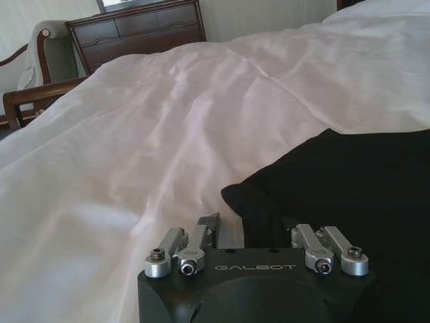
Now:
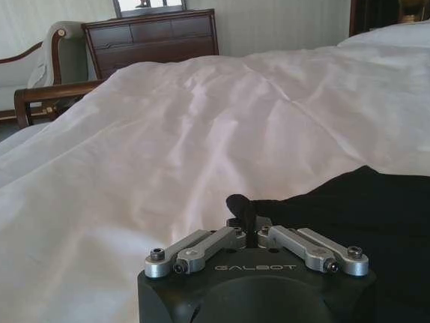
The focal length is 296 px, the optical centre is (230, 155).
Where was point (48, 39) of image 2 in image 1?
[33, 40]
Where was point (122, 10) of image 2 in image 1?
[105, 5]
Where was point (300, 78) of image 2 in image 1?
[281, 56]
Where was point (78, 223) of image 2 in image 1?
[57, 204]
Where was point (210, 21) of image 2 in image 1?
[195, 9]
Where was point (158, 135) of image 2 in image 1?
[138, 120]
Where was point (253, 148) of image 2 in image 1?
[228, 123]
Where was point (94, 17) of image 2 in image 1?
[77, 14]
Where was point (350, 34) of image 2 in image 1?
[337, 10]
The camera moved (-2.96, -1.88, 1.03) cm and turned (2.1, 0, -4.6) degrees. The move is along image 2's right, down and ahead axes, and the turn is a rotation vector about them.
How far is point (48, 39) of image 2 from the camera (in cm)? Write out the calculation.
Same point in image 1: (33, 40)
Lens distortion: small
Without the rotation = (33, 40) rotated by (-2.1, 0, 4.6) degrees = (45, 37)
Parallax in x = 45 − 48 = -3 px, too small to triangulate
Depth ≈ 232.9 cm
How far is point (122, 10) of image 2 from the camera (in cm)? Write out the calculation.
Same point in image 1: (105, 5)
Lens distortion: small
Without the rotation = (105, 5) rotated by (-2.1, 0, 4.6) degrees = (119, 9)
Parallax in x = 119 − 122 = -3 px, too small to triangulate
Depth ≈ 290.4 cm
